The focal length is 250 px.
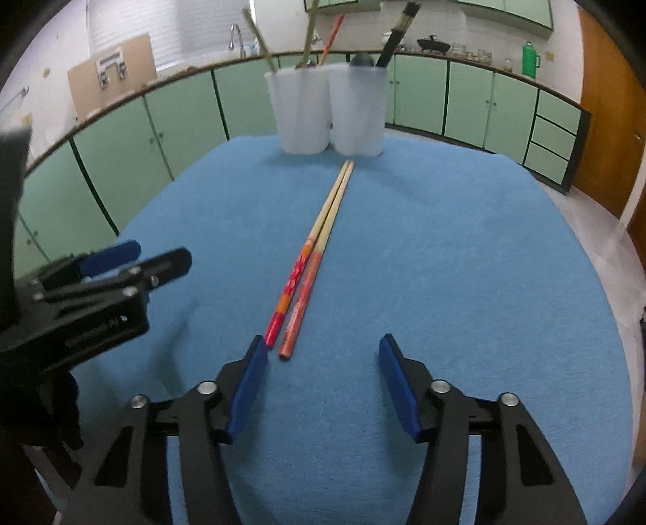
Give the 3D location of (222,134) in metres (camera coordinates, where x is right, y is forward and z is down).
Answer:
(-0.618, 1.257, -0.862)

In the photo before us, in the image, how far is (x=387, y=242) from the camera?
0.181 metres

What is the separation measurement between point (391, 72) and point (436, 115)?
1.791 feet

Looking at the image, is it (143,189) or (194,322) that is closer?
(194,322)

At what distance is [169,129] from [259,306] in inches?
55.16

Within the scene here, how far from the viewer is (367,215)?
0.675 feet

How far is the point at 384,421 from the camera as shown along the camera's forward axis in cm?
10.1

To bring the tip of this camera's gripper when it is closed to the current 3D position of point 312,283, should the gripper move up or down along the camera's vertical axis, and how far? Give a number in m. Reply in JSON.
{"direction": "up", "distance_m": 0.031}

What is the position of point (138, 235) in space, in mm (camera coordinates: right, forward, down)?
(-219, 232, -46)

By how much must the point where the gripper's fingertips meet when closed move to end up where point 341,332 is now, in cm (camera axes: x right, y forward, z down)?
(0.9, 0.7, -0.4)

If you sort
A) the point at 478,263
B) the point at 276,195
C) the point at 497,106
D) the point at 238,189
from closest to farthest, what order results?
the point at 478,263 < the point at 276,195 < the point at 238,189 < the point at 497,106

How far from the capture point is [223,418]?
63 millimetres

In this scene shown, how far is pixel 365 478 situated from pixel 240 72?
1.738 meters

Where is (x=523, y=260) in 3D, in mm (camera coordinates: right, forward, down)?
(167, 156, -12)

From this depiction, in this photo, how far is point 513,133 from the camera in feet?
4.025

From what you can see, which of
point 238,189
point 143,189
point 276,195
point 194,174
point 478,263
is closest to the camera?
point 478,263

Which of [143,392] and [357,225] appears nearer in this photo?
[143,392]

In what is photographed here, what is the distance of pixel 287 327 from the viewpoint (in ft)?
0.451

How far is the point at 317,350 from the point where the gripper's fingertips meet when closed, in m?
0.006

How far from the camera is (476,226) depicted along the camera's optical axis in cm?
18.7

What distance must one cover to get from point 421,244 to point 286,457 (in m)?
0.165

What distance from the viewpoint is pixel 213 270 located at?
0.179m

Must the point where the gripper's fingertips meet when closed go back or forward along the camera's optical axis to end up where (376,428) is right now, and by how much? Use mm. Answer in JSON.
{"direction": "back", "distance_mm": 30}

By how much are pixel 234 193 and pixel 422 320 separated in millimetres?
230

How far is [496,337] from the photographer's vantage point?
4.75 inches

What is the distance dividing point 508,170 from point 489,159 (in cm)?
3.9

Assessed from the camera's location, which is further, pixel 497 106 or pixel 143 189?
pixel 497 106
